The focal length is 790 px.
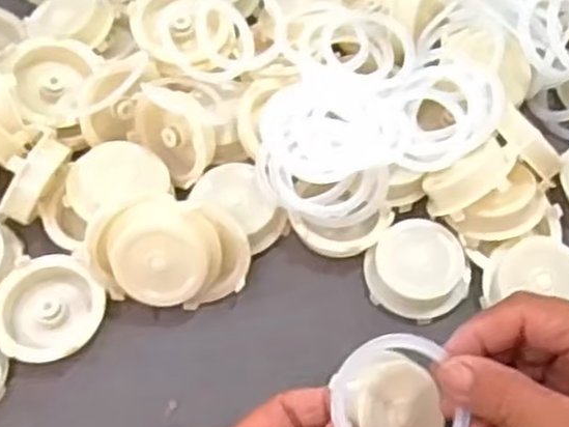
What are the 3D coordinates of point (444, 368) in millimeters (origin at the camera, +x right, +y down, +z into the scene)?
(67, 64, 325)

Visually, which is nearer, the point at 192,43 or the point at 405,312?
the point at 405,312

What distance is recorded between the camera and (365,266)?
1.449ft

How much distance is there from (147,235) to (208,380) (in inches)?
3.23

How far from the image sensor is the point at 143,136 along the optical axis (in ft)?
1.561

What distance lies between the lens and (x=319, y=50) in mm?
468

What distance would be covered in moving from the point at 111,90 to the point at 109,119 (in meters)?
0.026

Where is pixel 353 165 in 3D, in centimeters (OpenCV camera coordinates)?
(3.9, -2.6, 42.8)

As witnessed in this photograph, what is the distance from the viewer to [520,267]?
41.9 cm

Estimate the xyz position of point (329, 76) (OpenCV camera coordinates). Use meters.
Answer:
(0.027, -0.080, 0.458)

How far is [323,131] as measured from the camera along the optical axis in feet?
1.446

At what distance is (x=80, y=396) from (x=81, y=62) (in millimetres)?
198

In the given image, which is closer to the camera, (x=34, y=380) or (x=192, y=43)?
(x=34, y=380)

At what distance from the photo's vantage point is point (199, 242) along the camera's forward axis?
16.28 inches

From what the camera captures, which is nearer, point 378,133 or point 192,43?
point 378,133

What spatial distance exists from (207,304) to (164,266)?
0.121ft

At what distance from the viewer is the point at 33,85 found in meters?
0.485

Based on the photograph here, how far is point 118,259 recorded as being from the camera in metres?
0.411

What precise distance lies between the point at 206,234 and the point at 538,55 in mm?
223

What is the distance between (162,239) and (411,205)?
144mm

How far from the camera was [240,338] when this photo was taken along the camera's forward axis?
43.0 cm
